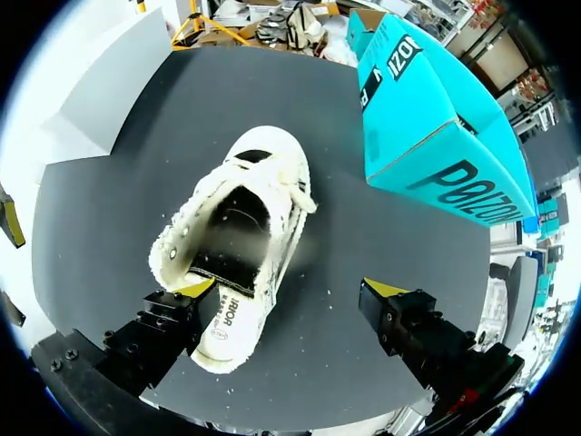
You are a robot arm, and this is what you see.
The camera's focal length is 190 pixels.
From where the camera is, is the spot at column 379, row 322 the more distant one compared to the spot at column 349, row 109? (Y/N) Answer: N
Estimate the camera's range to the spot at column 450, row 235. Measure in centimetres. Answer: About 24.9 cm
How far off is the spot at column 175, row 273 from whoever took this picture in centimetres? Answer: About 11.0 cm
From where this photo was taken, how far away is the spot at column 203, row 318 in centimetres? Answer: About 7.7 cm
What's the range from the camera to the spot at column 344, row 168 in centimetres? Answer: About 23.9 cm
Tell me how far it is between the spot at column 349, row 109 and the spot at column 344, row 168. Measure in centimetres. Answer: About 11.3 cm
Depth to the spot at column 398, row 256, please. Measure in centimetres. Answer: About 22.7 cm
